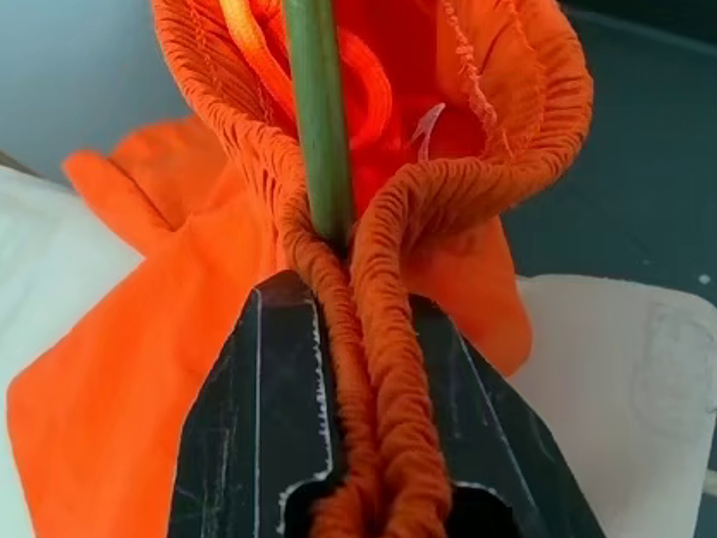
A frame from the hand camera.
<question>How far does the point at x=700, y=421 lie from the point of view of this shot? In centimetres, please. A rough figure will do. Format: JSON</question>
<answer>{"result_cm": 27}</answer>
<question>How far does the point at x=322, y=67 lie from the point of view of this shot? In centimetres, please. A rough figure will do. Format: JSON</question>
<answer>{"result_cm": 8}</answer>
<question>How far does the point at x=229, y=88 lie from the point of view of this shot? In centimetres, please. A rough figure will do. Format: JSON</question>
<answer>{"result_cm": 12}</answer>
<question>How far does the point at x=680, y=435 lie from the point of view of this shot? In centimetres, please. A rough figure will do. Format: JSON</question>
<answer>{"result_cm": 27}</answer>
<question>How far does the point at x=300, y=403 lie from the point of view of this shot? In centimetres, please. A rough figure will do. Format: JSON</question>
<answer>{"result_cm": 6}</answer>
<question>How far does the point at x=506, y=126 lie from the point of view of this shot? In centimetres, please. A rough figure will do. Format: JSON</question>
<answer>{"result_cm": 10}</answer>
